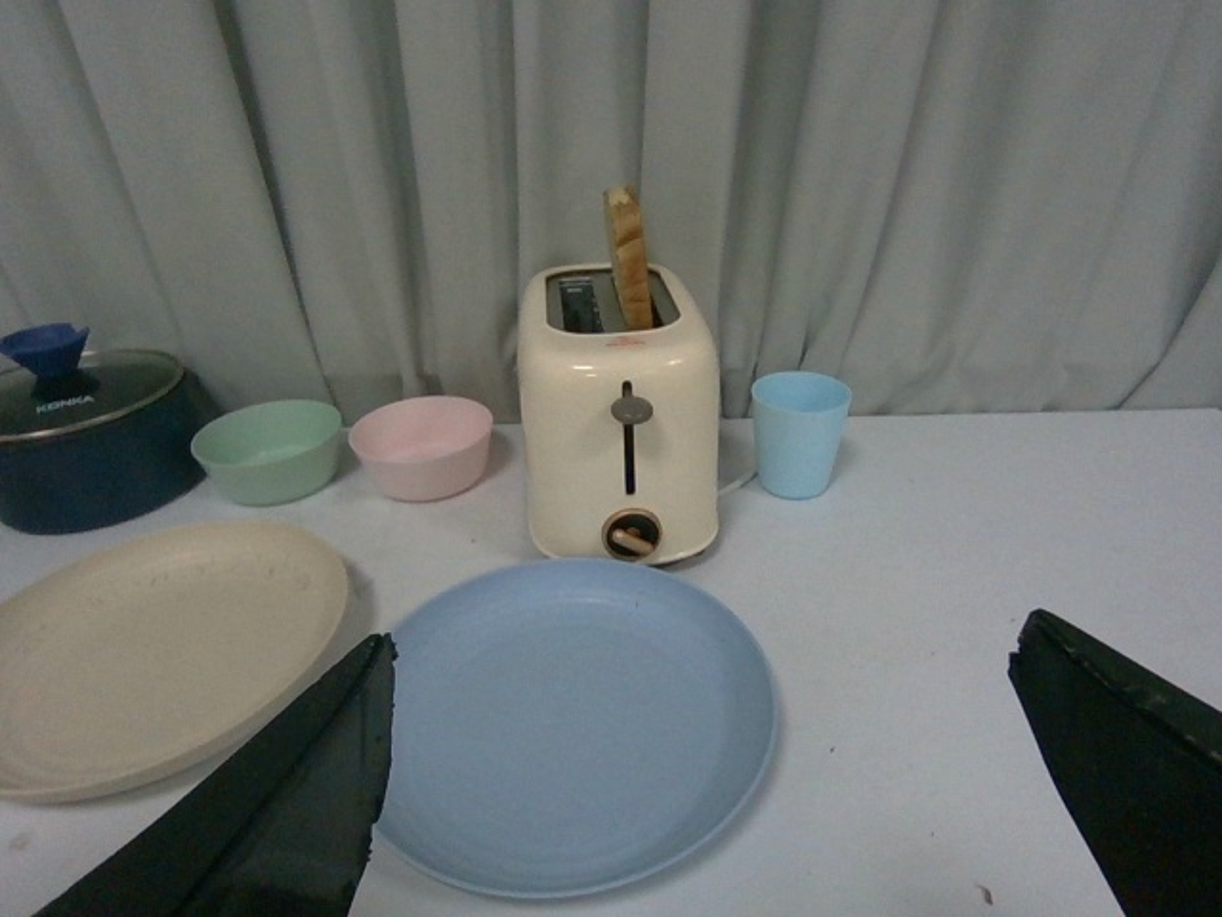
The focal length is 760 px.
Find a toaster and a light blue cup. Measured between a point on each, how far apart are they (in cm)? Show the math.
Toaster: at (621, 405), depth ~ 44.8 cm
Light blue cup: at (799, 457), depth ~ 59.1 cm
Gap across the image ~ 14.3 cm
Depth gap = 59.1 - 44.8 = 14.3 cm
Distance = sqrt(gap across the image**2 + depth gap**2) = sqrt(14.3**2 + 14.3**2) = 20.2 cm
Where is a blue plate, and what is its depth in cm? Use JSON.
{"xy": [587, 702], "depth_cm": 42.4}
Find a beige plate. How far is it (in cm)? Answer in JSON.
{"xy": [146, 658], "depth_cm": 46.3}
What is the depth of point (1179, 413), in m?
0.72
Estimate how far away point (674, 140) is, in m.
0.57
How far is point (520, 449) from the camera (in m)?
0.69
